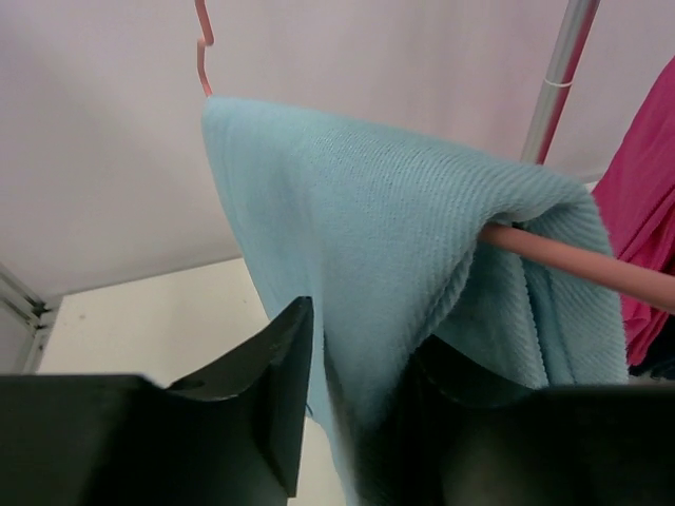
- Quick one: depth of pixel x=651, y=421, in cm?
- 3 centimetres
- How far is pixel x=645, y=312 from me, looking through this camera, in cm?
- 29 centimetres
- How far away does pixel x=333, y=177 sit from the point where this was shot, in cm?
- 11 centimetres
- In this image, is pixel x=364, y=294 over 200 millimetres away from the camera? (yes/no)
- No
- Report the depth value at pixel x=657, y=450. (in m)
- 0.03 metres
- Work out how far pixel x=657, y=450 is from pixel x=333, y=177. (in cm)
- 9 centimetres
